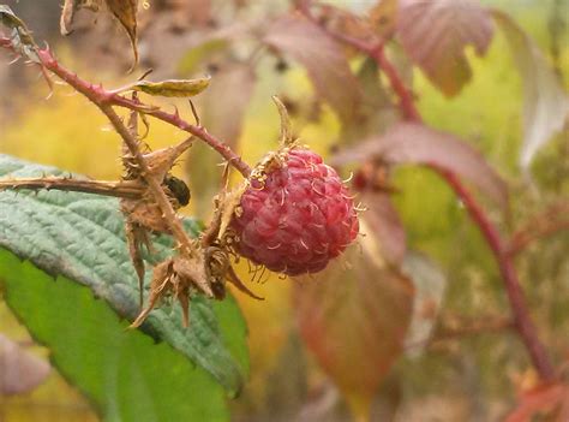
(1) Estimate how far from the lens the plant stem seen at (469, 204) is.
[A] 13.8 inches
[B] 7.1 inches
Solution: A
(2) How far does the camera sit from the red-tinged leaf seen at (429, 155)?
[A] 23.8 inches
[B] 13.2 inches
[C] 4.0 inches
[D] 7.3 inches
Solution: B
(3) Check whether the distance from the camera to the branch seen at (137, 106) exceeds 10 inches.
[A] No
[B] Yes
Solution: A
(4) How far is the thorny stem seen at (150, 182) from me, looking through this camera?
[A] 12.6 inches
[B] 7.8 inches
Solution: B
(5) How far from the camera would you say the raspberry seen at (294, 214) is?
[A] 7.9 inches
[B] 3.0 inches
[C] 4.9 inches
[D] 12.8 inches
Solution: A
